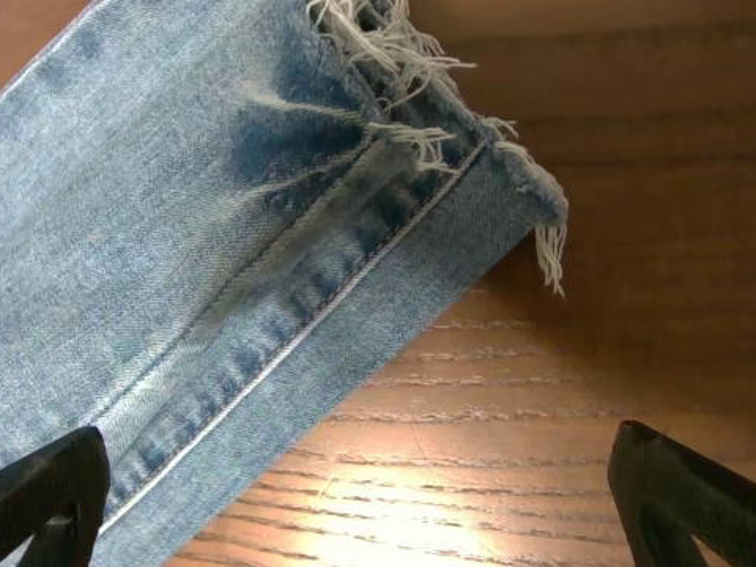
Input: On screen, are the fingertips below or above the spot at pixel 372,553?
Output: In the 2D image, the fingertips are above the spot at pixel 372,553.
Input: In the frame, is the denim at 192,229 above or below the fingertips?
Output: In the frame, the denim at 192,229 is above the fingertips.
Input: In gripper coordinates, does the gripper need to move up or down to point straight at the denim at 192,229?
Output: Move up.
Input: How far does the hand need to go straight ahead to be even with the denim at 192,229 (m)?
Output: Around 0.071 m forward.
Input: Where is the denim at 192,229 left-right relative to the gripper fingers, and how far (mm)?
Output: Probably 48 mm left.
